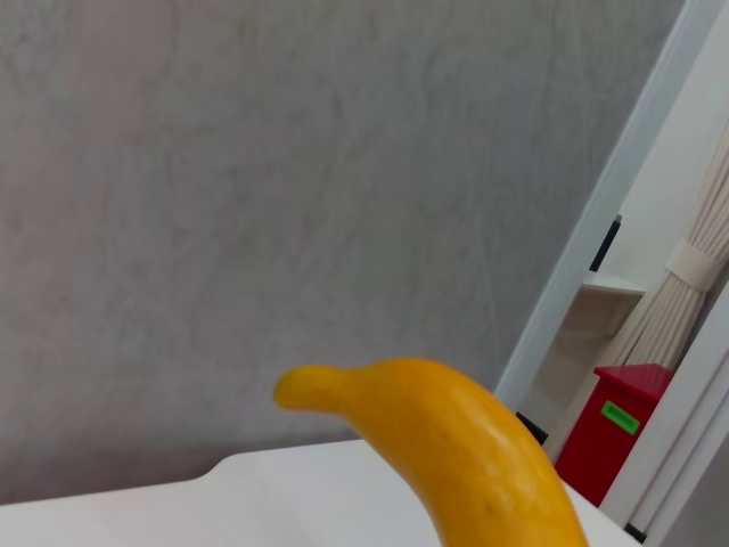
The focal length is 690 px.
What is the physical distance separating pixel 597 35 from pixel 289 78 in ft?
1.107

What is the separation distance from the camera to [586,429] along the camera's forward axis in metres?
1.894

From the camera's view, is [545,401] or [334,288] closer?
[334,288]

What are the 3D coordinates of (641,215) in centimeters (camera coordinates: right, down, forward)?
(85.3, -18.2, 209.5)

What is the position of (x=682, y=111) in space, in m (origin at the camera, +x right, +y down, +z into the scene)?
(0.925, -0.470, 1.989)

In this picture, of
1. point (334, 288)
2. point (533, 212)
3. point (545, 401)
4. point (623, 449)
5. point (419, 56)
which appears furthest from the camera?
point (545, 401)

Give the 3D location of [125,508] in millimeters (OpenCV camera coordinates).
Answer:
(-161, 162, 488)

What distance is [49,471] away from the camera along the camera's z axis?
518 mm

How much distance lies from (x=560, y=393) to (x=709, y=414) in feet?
2.261

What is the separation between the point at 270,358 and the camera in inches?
23.75

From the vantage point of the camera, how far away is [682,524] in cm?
164.2

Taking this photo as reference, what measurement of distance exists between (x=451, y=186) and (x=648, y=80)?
0.256 m

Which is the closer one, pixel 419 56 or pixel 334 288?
pixel 419 56

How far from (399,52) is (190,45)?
0.551 feet

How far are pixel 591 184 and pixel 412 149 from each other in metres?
0.282

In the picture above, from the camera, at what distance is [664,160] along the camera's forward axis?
2034 mm

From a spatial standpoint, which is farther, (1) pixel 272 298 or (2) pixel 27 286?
(1) pixel 272 298

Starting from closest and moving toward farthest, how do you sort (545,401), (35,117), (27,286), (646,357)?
(35,117), (27,286), (646,357), (545,401)

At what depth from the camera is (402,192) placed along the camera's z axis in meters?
0.601

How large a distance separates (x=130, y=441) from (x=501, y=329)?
44.0 cm

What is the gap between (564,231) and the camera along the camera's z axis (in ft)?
2.574

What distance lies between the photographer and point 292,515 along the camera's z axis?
549 millimetres

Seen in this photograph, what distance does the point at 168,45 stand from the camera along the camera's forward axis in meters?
0.420
